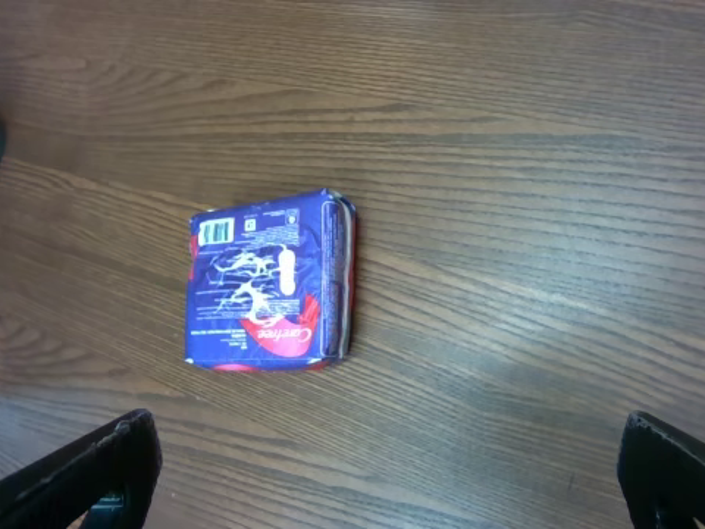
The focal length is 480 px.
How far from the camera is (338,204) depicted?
1.150 ft

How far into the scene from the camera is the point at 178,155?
465 millimetres

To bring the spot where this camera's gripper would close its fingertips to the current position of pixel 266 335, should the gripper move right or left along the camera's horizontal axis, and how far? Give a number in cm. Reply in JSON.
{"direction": "left", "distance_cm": 6.6}

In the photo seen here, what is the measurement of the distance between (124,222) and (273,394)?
23.1cm

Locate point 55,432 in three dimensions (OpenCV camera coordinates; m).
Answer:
(-0.283, 0.161, 0.473)

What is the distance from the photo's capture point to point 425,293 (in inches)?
14.12

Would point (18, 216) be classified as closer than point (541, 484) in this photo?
No

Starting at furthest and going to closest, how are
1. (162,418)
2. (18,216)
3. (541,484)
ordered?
(18,216) → (162,418) → (541,484)

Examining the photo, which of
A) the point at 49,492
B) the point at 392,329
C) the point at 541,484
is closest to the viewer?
the point at 49,492

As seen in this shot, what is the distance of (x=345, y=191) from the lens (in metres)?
0.39

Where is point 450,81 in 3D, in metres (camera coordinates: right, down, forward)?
(0.078, -0.146, 0.374)

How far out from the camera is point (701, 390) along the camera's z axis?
0.28 meters

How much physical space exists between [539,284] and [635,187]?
93 millimetres

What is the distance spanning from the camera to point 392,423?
1.164 ft

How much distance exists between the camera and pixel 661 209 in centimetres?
30.6

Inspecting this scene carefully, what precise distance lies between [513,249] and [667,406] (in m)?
0.14

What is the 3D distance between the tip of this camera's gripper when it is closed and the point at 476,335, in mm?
260

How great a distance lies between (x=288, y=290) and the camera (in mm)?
336

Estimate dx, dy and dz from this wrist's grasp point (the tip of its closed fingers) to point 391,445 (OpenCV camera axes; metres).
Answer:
(0.023, 0.100, 0.258)

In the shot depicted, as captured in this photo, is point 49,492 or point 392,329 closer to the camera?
point 49,492

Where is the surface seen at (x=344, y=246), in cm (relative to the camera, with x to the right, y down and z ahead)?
(-0.5, -1.4, 35.5)

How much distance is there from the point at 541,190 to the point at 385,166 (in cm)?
12.3

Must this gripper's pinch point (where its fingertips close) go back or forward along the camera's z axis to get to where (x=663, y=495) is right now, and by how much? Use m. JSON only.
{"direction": "back", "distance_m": 0.017}

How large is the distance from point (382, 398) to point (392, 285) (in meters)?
0.09

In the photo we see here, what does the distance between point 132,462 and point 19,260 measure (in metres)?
0.53

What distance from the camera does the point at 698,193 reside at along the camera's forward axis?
29.9cm

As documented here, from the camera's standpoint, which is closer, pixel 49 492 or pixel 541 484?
pixel 49 492
